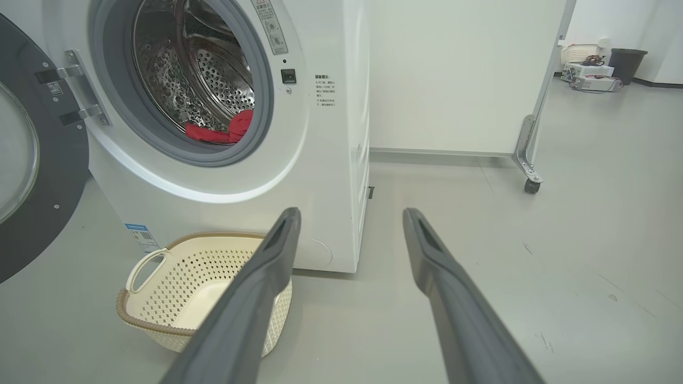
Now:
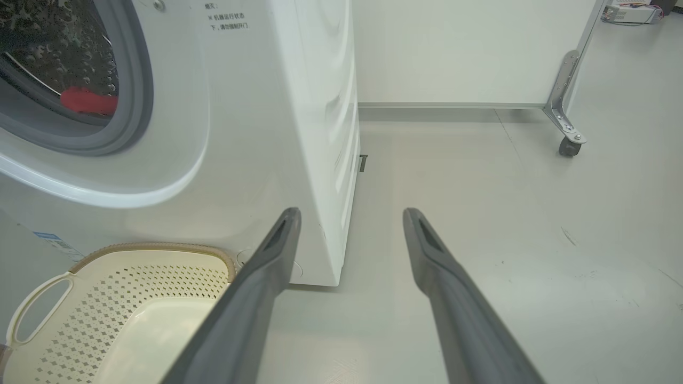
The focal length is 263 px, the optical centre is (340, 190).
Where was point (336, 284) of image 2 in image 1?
[354, 271]
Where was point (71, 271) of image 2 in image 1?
[167, 248]
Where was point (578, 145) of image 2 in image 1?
[537, 184]
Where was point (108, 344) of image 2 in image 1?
[178, 310]
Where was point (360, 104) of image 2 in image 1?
[371, 149]
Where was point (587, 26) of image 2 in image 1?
[540, 96]
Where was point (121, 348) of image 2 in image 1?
[188, 314]
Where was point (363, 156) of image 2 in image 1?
[371, 187]
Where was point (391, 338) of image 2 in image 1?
[394, 311]
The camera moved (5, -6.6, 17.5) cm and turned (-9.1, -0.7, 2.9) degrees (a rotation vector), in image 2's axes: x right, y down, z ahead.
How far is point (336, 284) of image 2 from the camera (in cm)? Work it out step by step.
In image 1: (354, 271)
Lens distortion: small
Corrected for the turn = (354, 271) rotated by (9.1, 0.7, -2.9) degrees = (360, 226)
Shift in y = 226 − 284 = -58 px
Pixels from centre = 226 − 190 = 36 px
Depth = (focal length × move down − pixels from centre × move ahead) ÷ shift = (263 × (-6.6) − 36 × 17.5) ÷ (-58) = (-1735.8 − 630) ÷ (-58) = -2365.8 ÷ (-58) = 40.8 cm
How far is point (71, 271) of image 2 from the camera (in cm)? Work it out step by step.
In image 1: (167, 248)
Lens distortion: too large to triangulate
Depth ≈ 35.6 cm
